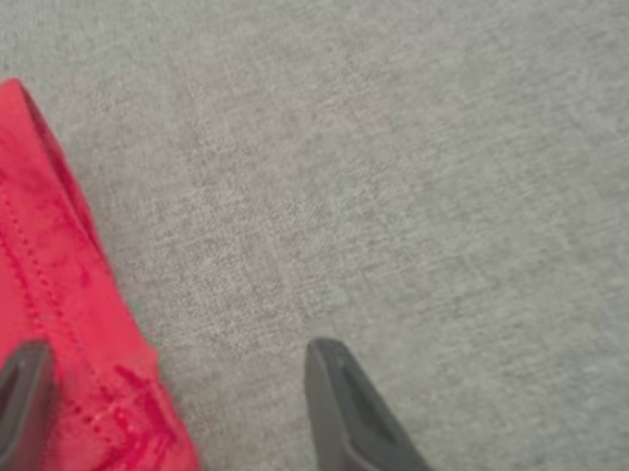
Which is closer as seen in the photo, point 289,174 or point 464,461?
point 464,461

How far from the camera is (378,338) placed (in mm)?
115

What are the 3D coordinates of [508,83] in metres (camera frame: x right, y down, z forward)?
(0.041, -0.033, 0.152)

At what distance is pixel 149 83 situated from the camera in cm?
16.0

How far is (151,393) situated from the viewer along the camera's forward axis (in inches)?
4.01

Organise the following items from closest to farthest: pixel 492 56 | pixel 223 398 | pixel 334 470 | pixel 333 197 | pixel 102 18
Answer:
pixel 334 470, pixel 223 398, pixel 333 197, pixel 492 56, pixel 102 18

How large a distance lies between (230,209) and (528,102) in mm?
67

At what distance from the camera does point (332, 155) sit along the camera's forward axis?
141 mm

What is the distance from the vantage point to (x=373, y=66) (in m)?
0.16

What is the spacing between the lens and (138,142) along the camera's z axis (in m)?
0.15

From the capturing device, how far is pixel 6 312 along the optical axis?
10.8cm

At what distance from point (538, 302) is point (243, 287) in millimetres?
52

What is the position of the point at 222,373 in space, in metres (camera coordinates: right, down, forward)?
(-0.016, 0.025, 0.111)

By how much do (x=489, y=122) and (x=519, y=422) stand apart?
0.216 ft

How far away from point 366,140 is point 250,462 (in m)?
0.07

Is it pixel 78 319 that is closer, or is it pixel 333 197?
pixel 78 319

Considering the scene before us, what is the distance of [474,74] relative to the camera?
0.15 meters

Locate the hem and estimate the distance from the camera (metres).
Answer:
(69,301), 0.110 metres
